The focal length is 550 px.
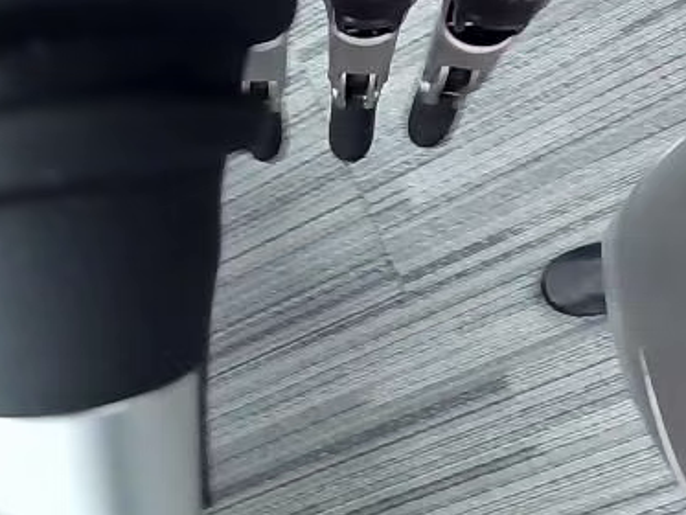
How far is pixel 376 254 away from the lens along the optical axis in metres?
0.617

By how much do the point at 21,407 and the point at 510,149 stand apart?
0.620 metres

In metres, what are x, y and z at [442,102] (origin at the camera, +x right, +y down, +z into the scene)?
(0.029, -0.047, 0.176)

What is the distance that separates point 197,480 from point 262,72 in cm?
10.3

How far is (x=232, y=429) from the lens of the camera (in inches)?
23.78

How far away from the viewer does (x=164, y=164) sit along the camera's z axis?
1.78 inches

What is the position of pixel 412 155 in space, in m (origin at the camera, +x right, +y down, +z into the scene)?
(0.075, -0.112, 0.632)

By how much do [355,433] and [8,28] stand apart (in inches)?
23.13

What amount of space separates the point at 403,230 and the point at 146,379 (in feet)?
1.896

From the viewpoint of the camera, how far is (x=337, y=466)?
1.909ft

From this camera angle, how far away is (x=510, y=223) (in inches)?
23.74

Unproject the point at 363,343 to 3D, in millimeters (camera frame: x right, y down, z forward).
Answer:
(21, 93, 601)

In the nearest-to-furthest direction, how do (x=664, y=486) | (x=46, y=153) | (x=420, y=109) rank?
(x=46, y=153)
(x=420, y=109)
(x=664, y=486)

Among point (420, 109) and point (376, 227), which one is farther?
point (376, 227)

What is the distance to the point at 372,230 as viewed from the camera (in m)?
0.623

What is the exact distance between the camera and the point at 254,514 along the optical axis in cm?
58.4

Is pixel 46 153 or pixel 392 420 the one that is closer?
pixel 46 153

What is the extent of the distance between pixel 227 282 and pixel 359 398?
0.657 ft

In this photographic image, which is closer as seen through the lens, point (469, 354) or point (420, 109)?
point (420, 109)

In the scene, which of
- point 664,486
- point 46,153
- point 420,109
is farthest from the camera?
point 664,486

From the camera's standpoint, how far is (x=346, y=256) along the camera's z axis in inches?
24.50

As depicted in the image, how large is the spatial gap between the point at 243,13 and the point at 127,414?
38 mm

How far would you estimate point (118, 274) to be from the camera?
4.4 centimetres
